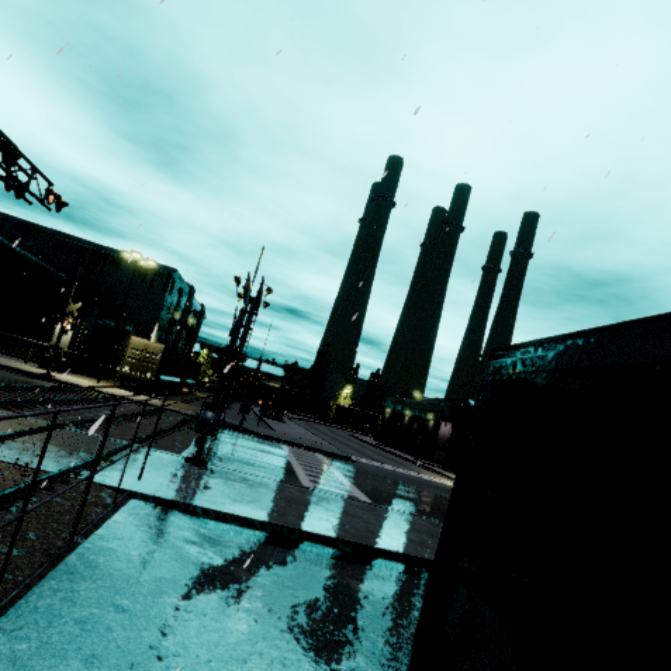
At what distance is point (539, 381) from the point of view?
2.83 meters

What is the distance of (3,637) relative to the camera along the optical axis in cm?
400

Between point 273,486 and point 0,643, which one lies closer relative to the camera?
point 0,643

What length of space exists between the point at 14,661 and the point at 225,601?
297 cm

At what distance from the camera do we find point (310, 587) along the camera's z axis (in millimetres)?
7809

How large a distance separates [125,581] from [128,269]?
210ft

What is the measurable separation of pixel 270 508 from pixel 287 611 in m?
4.25

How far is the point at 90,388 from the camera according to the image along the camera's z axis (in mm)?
28233

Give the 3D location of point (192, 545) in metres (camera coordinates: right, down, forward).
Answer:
(-2.55, 3.77, 7.73)

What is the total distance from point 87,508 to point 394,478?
880 inches

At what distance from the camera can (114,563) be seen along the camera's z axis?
606 centimetres

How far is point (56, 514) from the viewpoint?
6.95 m

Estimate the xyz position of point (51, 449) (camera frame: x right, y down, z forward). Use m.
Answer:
(-6.83, 2.81, 10.74)

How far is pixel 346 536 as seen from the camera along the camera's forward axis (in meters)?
10.1

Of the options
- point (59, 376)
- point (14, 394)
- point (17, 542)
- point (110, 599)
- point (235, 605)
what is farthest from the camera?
point (59, 376)

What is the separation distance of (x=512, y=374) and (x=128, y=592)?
5346 mm

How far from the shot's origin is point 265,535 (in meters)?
10.1

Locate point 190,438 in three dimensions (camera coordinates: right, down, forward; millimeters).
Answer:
(-6687, 4887, 20605)

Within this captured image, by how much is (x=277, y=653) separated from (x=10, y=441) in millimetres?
8662

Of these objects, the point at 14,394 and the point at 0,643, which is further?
the point at 14,394

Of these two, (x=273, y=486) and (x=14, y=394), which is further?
(x=14, y=394)

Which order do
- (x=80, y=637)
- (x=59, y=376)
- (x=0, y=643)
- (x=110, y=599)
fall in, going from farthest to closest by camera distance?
(x=59, y=376) > (x=110, y=599) > (x=80, y=637) > (x=0, y=643)

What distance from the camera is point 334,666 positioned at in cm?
549
